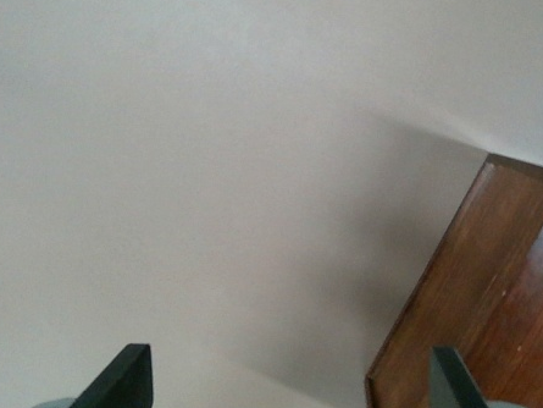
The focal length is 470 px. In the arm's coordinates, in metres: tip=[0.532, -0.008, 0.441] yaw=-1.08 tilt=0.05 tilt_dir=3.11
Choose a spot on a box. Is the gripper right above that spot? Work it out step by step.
Box: at (535, 320)
Where the gripper would land: (320, 195)
Offset right in the picture: about 0.189 m
Offset up in the picture: about -0.083 m
Picture right, in the arm's axes = (cos(yaw), sin(yaw)) = (cos(-1.08), sin(-1.08)) = (0.471, -0.882)
Picture up, in the arm's axes = (-sin(yaw), cos(yaw)) = (0.882, 0.471)
Move = offset right * picture right + offset up * picture up = 0.189 * (0.471, -0.882) + (-0.083) * (0.882, 0.471) = (0.016, -0.206) m
Goal = tip + move = (0.532, -0.008) + (0.016, -0.206) = (0.548, -0.214) m
Length of the move = sqrt(0.016^2 + (-0.206)^2) = 0.207 m
Lined up (within 0.02 m)? 0.207 >= 0.02, so no
